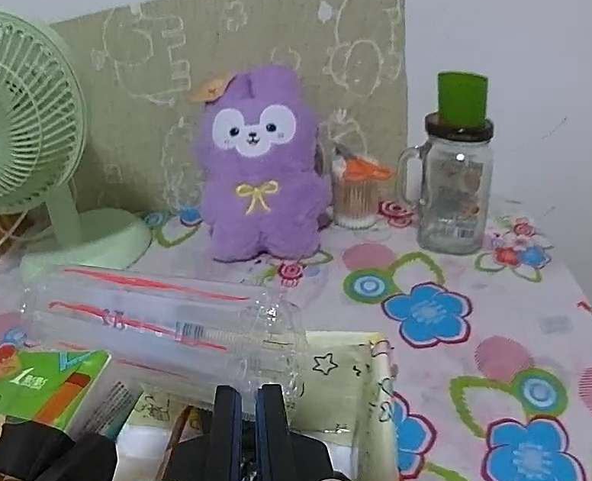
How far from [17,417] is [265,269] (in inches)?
15.02

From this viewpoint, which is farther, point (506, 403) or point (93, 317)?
point (506, 403)

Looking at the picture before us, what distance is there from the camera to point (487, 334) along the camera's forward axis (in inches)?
14.94

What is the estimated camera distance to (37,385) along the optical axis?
0.123m

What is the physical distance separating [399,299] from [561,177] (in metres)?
0.357

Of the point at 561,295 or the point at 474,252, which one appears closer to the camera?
the point at 561,295

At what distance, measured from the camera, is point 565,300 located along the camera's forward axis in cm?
41.0

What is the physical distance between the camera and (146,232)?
56.0cm

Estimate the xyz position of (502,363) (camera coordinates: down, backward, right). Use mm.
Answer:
(95, -349, 171)

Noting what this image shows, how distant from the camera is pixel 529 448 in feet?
0.905

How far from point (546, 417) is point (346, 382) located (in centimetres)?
17.0

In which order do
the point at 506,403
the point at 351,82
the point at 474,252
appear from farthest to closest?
the point at 351,82, the point at 474,252, the point at 506,403

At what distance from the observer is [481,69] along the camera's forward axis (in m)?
0.529

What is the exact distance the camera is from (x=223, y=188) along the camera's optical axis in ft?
1.597

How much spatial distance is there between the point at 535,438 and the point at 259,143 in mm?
375

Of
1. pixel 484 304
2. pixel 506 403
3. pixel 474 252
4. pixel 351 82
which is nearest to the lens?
pixel 506 403

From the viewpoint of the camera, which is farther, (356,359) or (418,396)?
(418,396)

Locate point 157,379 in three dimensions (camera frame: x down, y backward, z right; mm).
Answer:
(41, -130, -41)

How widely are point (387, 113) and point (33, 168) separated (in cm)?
40.7

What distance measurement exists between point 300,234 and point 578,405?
315mm

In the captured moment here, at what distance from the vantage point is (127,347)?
13.5cm

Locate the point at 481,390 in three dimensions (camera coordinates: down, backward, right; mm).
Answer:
(110, -326, 144)

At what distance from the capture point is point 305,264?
49.2cm
